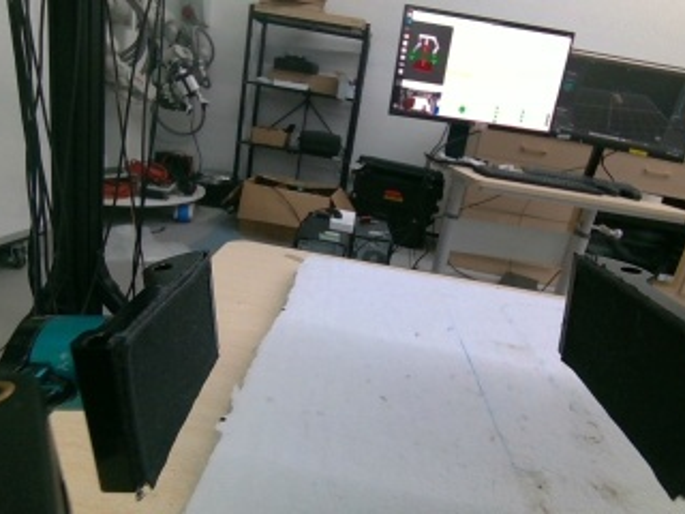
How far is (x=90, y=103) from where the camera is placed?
1.04 m

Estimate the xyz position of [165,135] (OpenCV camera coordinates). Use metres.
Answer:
(-1.254, -0.860, 3.299)

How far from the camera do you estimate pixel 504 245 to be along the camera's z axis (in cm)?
205.0

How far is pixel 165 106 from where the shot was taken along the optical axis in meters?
2.75

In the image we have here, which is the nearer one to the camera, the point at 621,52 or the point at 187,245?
the point at 187,245

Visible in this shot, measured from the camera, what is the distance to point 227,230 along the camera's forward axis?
9.108ft

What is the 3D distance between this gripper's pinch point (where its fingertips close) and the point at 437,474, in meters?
0.14

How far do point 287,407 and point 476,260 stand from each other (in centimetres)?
265.1

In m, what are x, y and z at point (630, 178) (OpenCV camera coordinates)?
(1.603, -0.435, 2.562)

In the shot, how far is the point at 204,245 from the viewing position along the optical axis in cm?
247.0

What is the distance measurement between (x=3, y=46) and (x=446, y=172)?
5.546 feet

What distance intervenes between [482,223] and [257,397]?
188.0cm

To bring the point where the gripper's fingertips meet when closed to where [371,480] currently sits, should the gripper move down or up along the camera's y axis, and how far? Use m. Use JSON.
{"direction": "down", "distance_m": 0.091}

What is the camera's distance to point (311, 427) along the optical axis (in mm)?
232

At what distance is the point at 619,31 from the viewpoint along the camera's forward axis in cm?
281.0

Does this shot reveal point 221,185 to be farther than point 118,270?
Yes

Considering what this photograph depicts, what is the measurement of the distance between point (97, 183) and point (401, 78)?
1091 mm

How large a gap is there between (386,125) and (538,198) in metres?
1.94

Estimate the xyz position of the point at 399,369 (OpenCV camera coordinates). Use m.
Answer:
(0.036, 0.072, 0.297)

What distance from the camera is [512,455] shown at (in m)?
0.23

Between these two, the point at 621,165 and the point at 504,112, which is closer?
the point at 504,112

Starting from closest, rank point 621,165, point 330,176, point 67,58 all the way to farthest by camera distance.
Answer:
point 67,58, point 621,165, point 330,176

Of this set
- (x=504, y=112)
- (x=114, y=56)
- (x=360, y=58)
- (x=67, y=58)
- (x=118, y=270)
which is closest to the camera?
(x=67, y=58)

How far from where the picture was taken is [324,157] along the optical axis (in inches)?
126.51

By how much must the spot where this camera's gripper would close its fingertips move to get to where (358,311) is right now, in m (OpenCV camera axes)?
(0.003, 0.036, 0.257)

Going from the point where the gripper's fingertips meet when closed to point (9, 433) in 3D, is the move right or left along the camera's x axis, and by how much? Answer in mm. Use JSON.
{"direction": "left", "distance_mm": 47}

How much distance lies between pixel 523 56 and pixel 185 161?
2191mm
